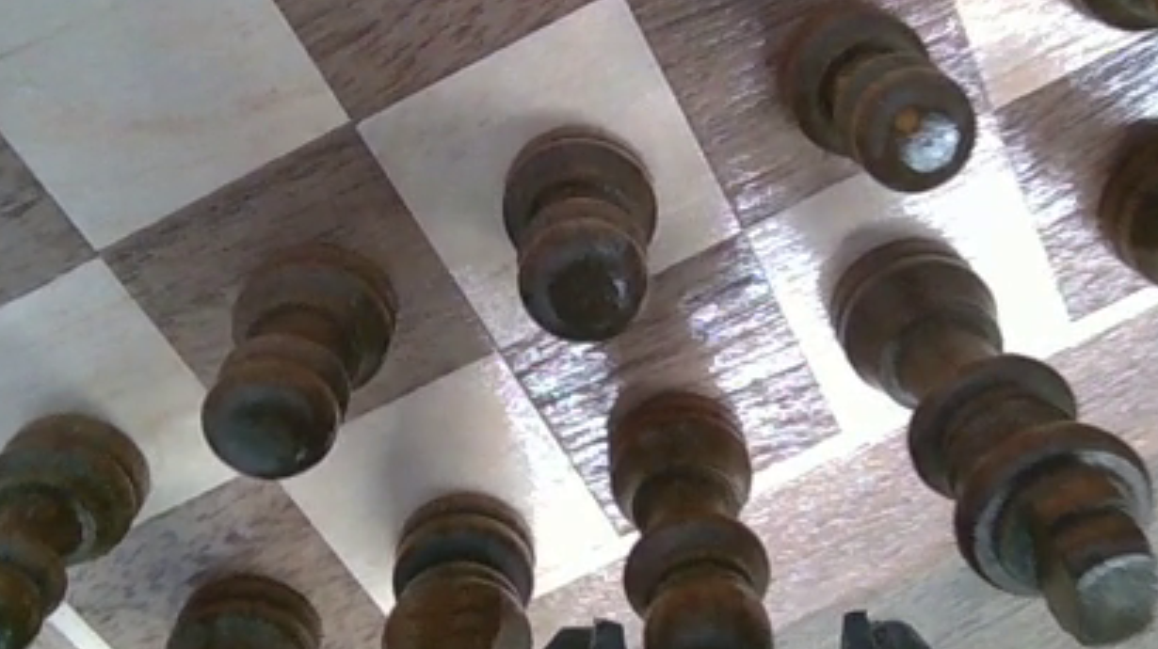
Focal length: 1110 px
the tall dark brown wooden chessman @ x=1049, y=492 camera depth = 0.084 m.
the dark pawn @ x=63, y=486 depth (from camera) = 0.114 m.
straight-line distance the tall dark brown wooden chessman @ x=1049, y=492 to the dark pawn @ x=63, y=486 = 0.098 m.
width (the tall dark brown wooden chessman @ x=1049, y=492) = 0.015 m.
